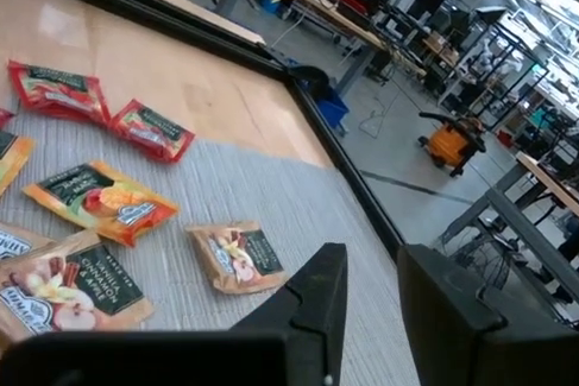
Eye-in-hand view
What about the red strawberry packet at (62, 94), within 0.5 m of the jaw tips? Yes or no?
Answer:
yes
